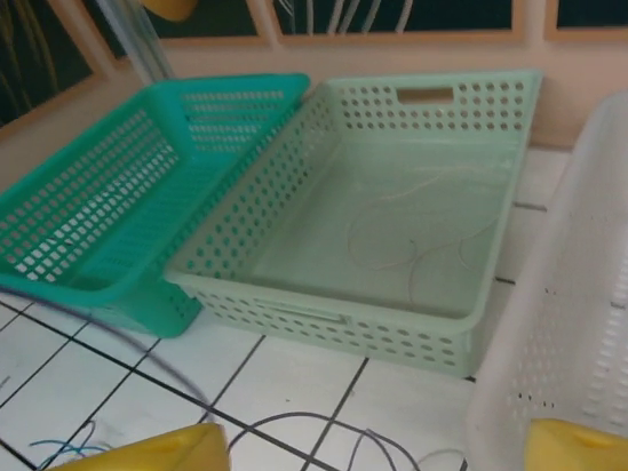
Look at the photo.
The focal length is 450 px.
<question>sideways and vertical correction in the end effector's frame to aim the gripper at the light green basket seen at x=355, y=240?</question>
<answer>Left: 1.4 centimeters / down: 9.8 centimeters</answer>
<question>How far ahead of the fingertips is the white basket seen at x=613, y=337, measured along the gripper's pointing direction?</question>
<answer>Roughly 20.8 centimeters</answer>
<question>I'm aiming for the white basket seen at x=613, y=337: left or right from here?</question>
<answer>Right</answer>
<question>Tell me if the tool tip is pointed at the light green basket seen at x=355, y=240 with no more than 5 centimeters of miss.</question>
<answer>Nope</answer>
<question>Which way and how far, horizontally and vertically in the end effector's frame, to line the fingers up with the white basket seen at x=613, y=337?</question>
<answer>Right: 17.9 centimeters / down: 11.3 centimeters</answer>
